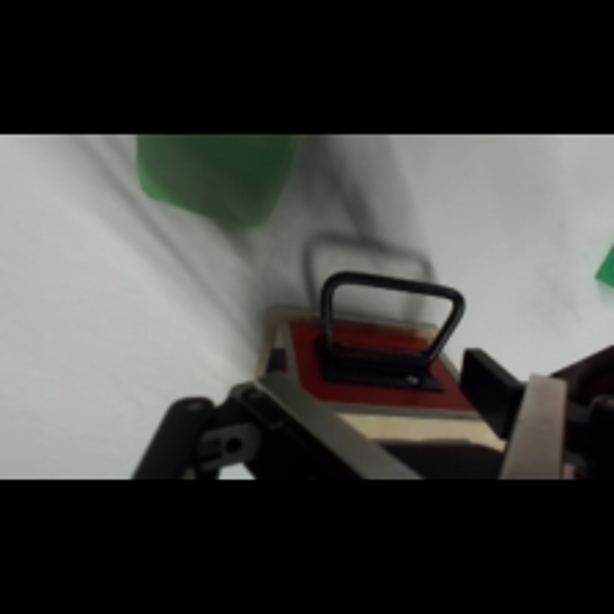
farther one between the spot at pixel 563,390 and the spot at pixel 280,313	The spot at pixel 280,313.
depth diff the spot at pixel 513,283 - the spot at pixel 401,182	2.1 inches.
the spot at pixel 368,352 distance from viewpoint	9.2 inches.
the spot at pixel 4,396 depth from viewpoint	10.8 inches.
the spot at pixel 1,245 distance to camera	8.5 inches.
